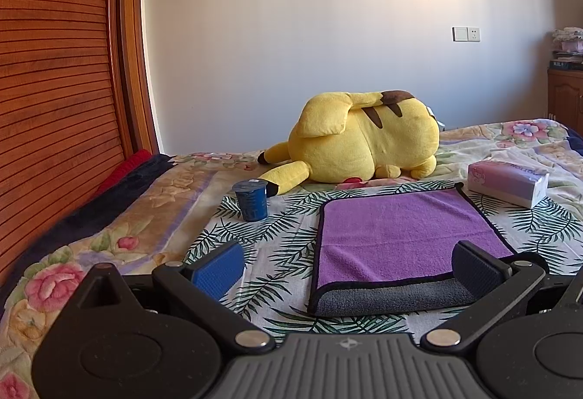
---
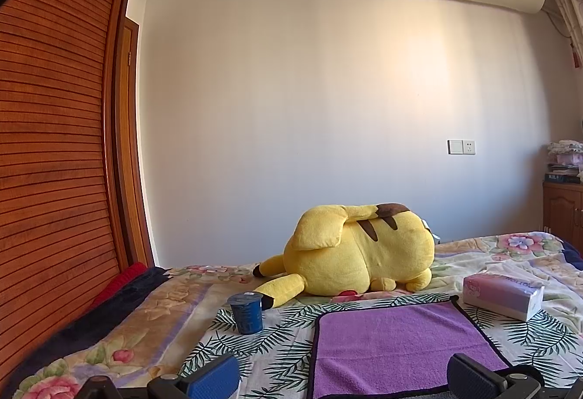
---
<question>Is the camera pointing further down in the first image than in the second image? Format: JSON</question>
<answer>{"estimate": "yes"}</answer>
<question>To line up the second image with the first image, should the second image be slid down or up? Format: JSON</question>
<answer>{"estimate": "up"}</answer>
